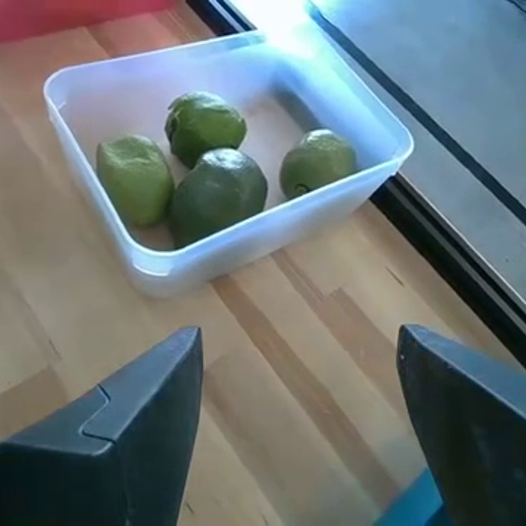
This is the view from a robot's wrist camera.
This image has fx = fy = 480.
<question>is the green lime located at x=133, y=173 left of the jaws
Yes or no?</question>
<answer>yes</answer>
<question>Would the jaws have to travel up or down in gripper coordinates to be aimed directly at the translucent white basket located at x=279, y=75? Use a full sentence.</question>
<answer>In the gripper's frame, the vertical direction toward the translucent white basket located at x=279, y=75 is up.</answer>
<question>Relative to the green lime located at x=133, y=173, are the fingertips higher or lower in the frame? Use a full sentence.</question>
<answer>In the frame, the fingertips appear lower than the green lime located at x=133, y=173.</answer>
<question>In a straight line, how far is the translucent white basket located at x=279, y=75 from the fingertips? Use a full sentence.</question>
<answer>The translucent white basket located at x=279, y=75 lies roughly 283 mm from the fingertips.</answer>
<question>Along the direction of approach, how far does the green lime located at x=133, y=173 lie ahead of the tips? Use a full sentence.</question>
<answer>The fingertips would draw level with the green lime located at x=133, y=173 after a forward move of 164 mm.</answer>
